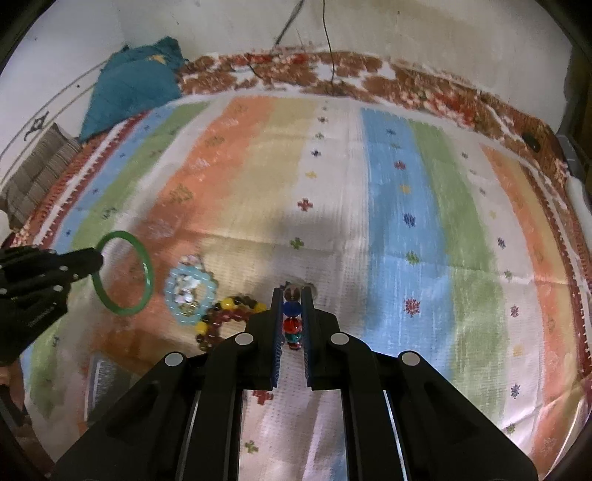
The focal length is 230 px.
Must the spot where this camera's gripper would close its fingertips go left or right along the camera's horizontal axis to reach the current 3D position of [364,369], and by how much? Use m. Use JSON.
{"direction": "right", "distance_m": 0.019}

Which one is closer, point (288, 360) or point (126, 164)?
point (288, 360)

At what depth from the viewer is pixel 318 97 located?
483 millimetres

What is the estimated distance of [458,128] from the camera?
446mm

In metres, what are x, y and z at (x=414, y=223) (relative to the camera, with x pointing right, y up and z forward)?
(0.160, 0.025, 0.277)

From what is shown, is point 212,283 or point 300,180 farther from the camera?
point 300,180

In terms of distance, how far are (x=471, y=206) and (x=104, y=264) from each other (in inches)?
23.17

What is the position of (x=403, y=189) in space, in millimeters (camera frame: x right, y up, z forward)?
(163, 78, 311)

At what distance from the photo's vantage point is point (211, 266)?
0.827ft

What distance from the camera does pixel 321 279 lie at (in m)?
0.240

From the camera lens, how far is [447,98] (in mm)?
491

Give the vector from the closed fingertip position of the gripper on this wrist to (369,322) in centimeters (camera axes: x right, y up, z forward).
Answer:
(7.3, -4.5, 8.3)

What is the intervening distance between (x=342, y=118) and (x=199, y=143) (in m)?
0.295

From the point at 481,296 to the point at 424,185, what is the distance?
193 millimetres

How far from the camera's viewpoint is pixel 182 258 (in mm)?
256

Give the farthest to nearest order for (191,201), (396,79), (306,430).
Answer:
1. (396,79)
2. (191,201)
3. (306,430)

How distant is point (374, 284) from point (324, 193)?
0.140 m

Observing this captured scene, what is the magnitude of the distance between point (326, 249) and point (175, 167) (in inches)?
11.85

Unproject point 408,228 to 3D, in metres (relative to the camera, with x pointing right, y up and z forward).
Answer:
(0.147, 0.018, 0.273)

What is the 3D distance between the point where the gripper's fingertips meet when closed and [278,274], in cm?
11.8

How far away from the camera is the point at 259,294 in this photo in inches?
9.23

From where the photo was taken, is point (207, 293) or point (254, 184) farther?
point (254, 184)

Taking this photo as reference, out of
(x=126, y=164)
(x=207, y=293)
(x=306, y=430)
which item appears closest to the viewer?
(x=306, y=430)

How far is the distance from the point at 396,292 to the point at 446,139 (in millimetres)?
422

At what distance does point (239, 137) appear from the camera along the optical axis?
385 mm

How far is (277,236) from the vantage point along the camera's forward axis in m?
0.272

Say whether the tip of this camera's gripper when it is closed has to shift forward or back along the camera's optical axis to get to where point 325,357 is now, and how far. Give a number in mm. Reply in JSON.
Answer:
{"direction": "back", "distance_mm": 60}
